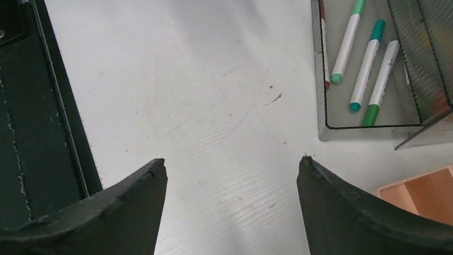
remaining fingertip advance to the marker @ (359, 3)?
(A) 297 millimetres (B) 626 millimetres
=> A
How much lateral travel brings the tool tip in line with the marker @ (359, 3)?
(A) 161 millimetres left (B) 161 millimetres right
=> B
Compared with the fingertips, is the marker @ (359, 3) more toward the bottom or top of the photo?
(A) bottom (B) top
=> B
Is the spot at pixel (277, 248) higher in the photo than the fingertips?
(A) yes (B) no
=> B
